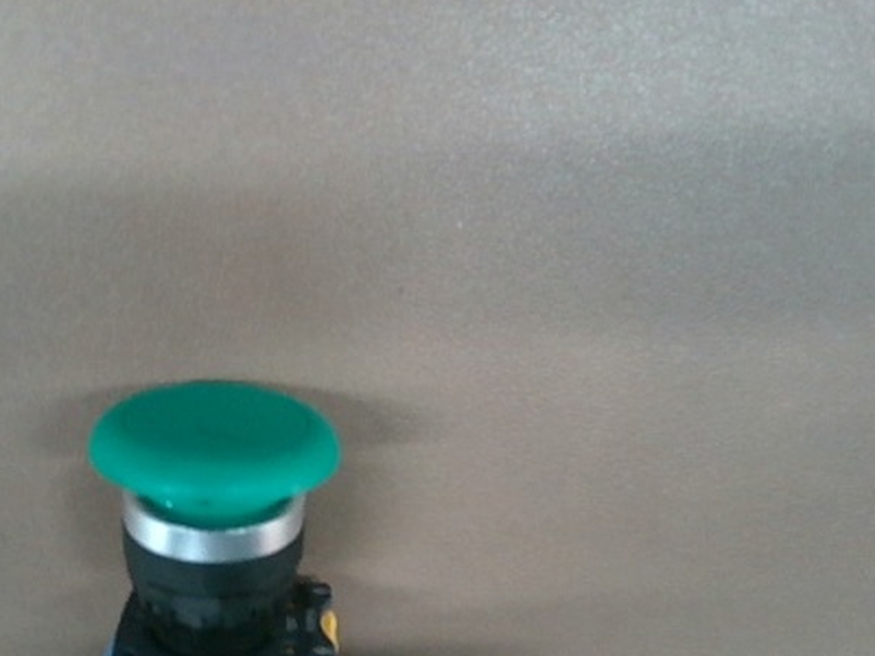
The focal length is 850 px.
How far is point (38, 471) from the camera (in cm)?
15.4
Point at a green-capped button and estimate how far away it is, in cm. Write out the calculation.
Location: (213, 453)
Edge pixels: (90, 454), (337, 454)
Apparent size = 337 - 90 = 247 px
Physical size ≈ 3.9 cm
Depth = focal length · physical size / apparent size = 850 · 3.9 / 247 = 13.4 cm
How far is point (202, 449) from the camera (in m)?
0.130
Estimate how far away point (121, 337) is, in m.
0.147
